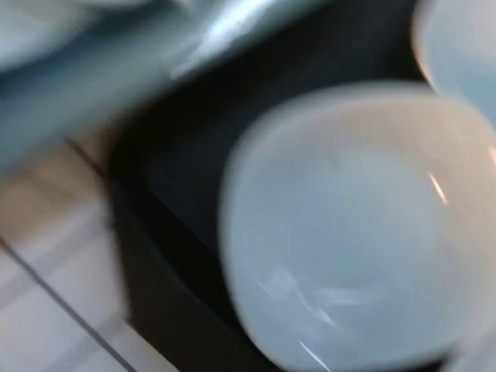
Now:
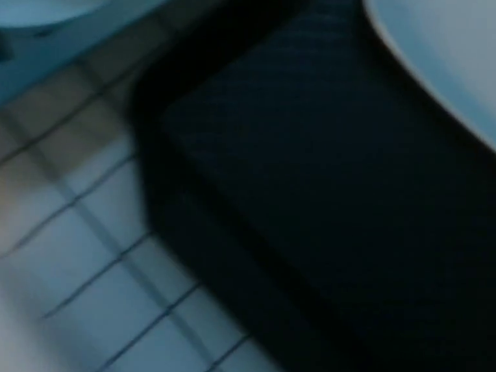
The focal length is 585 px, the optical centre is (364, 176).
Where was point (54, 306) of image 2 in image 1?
out of view
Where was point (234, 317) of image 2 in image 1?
out of view
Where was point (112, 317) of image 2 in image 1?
out of view
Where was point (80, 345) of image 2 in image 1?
out of view
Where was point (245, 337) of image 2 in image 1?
out of view
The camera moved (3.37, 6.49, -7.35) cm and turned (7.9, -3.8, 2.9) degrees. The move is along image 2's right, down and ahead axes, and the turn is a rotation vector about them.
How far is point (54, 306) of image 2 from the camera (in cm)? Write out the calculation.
Match in image 1: out of view, so can't triangulate
Estimated depth ~ 30.2 cm
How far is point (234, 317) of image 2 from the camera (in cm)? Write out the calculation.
Match in image 1: out of view, so can't triangulate
Estimated depth ~ 29.3 cm
